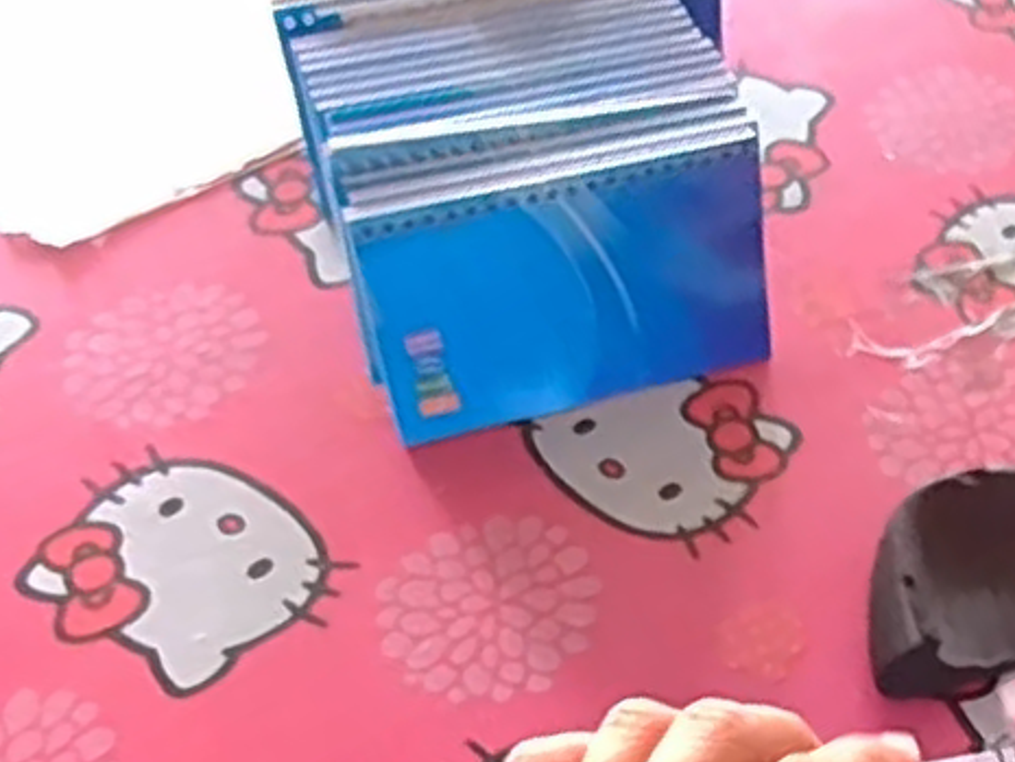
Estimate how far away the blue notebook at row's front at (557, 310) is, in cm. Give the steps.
Edges: (361, 326), (766, 262)
True size: about 13.4 cm
Size in the image = sqrt((766 - 361)^2 + (326 - 262)^2) = 410 px
Focal length: about 1300 px
Distance from the camera = focal length * true size / size in the image = 1300 * 13.4 / 410 = 42.5 cm
